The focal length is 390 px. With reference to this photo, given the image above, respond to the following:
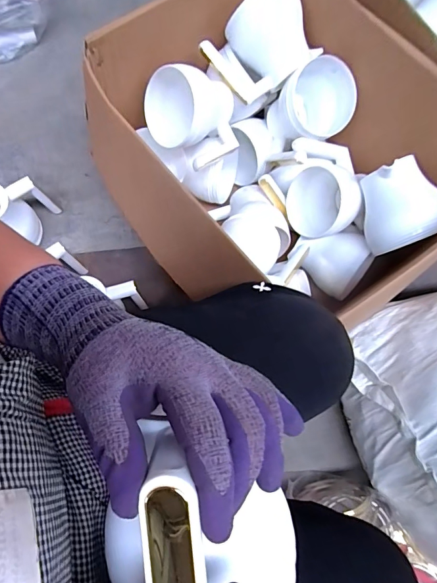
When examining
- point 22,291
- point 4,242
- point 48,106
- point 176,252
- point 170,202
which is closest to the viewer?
point 22,291

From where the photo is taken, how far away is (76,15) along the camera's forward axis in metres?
1.263

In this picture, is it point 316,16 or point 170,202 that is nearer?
point 170,202

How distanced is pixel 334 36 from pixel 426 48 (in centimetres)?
17.3

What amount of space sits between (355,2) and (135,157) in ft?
1.583

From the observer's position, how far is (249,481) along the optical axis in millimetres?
195

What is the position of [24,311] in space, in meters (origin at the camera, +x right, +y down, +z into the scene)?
(-0.129, 0.015, 0.239)

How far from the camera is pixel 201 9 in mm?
800

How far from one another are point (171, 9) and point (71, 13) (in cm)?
71.2

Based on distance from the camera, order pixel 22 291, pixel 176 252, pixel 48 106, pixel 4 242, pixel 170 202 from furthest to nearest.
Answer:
pixel 48 106
pixel 176 252
pixel 170 202
pixel 4 242
pixel 22 291

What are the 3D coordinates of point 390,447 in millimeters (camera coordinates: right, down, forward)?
(294, 285, 694)

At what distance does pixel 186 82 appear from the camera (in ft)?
2.645

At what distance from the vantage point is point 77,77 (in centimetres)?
109.4

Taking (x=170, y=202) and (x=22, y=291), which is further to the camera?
(x=170, y=202)

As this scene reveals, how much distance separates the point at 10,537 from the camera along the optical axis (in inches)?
5.84

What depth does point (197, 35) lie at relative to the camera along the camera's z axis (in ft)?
2.750

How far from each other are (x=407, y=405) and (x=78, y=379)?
0.637 m

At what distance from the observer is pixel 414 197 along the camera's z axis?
0.737 m

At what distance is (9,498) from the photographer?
15.8 cm

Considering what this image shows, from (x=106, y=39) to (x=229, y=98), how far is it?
0.274m

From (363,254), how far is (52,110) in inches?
34.48

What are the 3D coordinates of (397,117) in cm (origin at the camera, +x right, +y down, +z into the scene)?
(33.7, -32.5, 87.3)

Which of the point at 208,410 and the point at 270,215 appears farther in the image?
the point at 270,215
